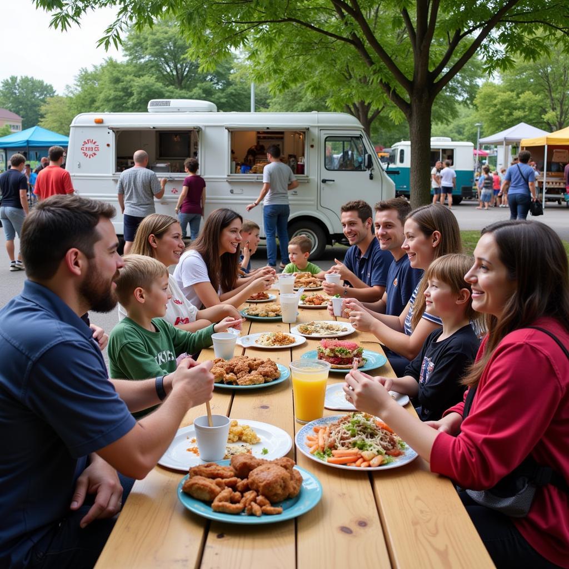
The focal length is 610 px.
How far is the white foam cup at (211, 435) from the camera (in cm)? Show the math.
Edges: (212, 414), (212, 461)
Physical size ≈ 15.6 cm
Apparent size = 461 - 414 = 47 px
Depth = focal length · physical size / apparent size = 610 · 15.6 / 47 = 202.5 cm
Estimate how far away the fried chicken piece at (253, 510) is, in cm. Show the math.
Edges: (245, 509), (261, 510)
Physical size ≈ 4.5 cm
Apparent size = √((261 - 245)² + (510 - 509)²) = 16 px
Depth = focal length · physical size / apparent size = 610 · 4.5 / 16 = 171.6 cm
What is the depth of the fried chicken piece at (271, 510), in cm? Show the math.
Edges: (260, 510), (282, 509)
Physical size ≈ 6.0 cm
Apparent size = √((282 - 260)² + (510 - 509)²) = 22 px
Depth = focal length · physical size / apparent size = 610 · 6.0 / 22 = 166.4 cm
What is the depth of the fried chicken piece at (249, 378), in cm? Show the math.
Edges: (236, 380), (264, 378)
Physical size ≈ 12.5 cm
Apparent size = √((264 - 236)² + (380 - 378)²) = 28 px
Depth = focal length · physical size / apparent size = 610 · 12.5 / 28 = 272.3 cm
